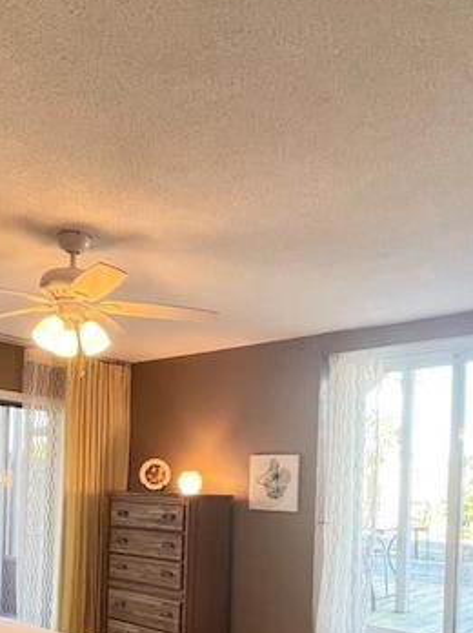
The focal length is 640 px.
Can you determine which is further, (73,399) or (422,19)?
(73,399)

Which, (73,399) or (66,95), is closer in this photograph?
(66,95)

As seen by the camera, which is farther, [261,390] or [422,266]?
[261,390]

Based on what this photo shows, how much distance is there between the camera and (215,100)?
6.44 ft

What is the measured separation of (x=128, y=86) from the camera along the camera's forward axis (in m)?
1.88

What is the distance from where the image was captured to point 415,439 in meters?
4.42

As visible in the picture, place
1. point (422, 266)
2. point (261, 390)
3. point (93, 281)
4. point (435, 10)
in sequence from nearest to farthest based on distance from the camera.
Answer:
point (435, 10), point (93, 281), point (422, 266), point (261, 390)

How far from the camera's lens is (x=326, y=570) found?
4255mm

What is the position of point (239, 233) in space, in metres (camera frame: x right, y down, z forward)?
(-0.01, -0.30, 2.90)

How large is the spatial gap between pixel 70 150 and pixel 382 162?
1.00 m

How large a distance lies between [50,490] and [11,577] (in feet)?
2.44

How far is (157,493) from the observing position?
470 cm

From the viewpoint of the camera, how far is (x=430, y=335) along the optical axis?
4.34 metres

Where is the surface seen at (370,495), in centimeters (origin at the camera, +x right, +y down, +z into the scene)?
(90, 125, 438)

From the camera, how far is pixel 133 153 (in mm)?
2211

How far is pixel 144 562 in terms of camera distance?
4.45 meters

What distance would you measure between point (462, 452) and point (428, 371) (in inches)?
23.1

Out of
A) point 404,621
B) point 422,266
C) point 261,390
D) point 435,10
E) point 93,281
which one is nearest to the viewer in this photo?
point 435,10

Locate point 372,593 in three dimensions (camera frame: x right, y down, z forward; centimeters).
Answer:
(94, 192, 426)

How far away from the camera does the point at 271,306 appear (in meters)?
4.04

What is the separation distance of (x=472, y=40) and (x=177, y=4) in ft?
2.28

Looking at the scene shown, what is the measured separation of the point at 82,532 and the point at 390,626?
7.87 feet

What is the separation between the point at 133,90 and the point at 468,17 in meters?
0.79
